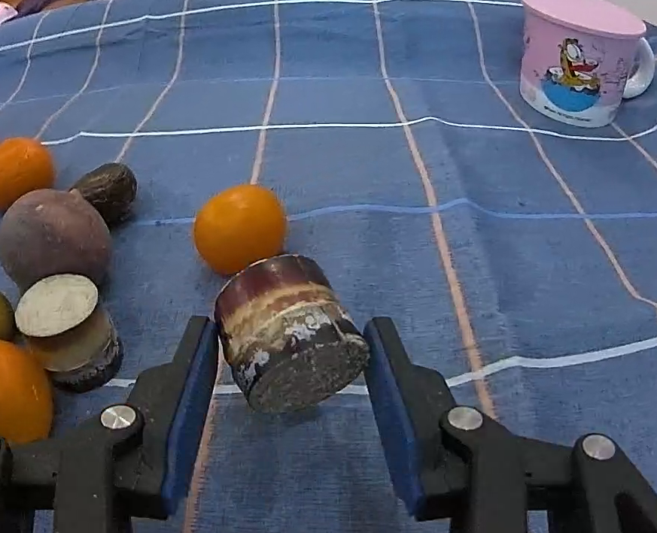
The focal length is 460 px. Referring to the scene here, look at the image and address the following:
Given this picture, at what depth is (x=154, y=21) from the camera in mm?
363

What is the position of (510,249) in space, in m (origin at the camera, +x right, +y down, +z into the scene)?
(0.081, -0.006, 0.196)

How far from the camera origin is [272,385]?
0.106 m

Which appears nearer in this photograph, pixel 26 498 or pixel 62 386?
pixel 26 498

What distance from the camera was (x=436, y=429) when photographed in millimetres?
82

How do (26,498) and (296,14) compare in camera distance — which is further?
(296,14)

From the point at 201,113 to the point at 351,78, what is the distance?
123 mm

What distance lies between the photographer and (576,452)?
7.2 centimetres

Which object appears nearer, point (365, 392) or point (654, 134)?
point (365, 392)

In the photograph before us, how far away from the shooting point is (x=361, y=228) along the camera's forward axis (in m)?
0.204

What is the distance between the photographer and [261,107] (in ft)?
0.993

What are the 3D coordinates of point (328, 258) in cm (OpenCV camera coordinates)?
(0.0, -0.3, 19.2)

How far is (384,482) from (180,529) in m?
0.059

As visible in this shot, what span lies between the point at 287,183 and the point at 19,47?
0.379 metres

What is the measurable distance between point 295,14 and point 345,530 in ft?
1.253

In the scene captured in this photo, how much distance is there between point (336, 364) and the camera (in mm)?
109

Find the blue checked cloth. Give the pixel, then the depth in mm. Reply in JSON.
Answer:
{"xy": [545, 234], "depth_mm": 205}

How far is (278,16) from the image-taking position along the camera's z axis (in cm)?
35.9
